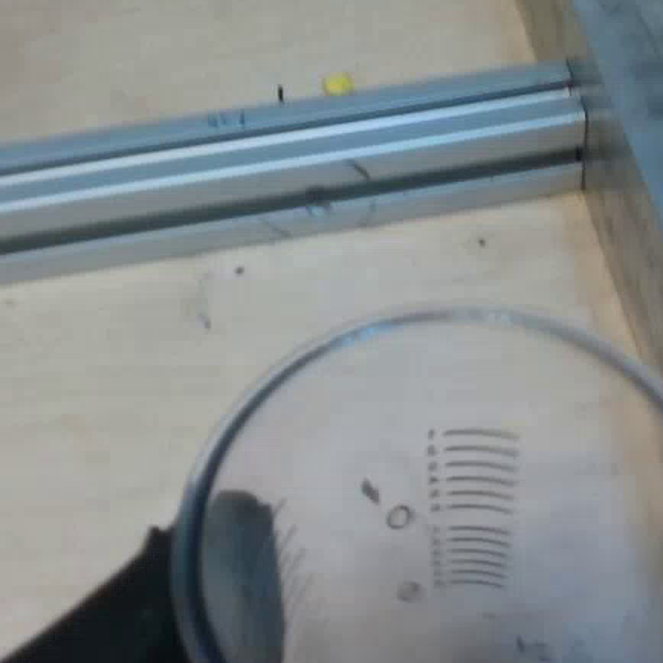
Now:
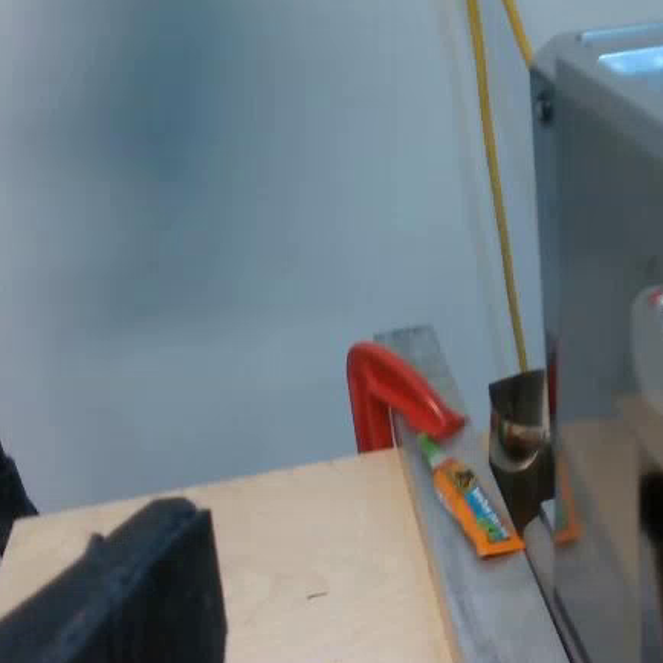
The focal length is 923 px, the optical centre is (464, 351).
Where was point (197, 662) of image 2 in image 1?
on the gripper
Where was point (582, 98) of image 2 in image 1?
out of view
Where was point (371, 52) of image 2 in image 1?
out of view
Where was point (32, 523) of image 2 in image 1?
out of view
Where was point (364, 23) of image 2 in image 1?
out of view
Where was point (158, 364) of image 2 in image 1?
out of view
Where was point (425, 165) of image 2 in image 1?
out of view
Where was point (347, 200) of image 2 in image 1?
out of view
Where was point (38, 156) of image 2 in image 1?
out of view
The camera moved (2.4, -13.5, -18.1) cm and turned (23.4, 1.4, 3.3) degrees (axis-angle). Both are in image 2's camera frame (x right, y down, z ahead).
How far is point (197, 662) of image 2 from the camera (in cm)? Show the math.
Match in image 1: it moves with the camera, so can't triangulate
Estimated depth ≈ 10.9 cm
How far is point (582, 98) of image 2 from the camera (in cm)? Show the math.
Match in image 1: out of view, so can't triangulate
Estimated depth ≈ 32.9 cm
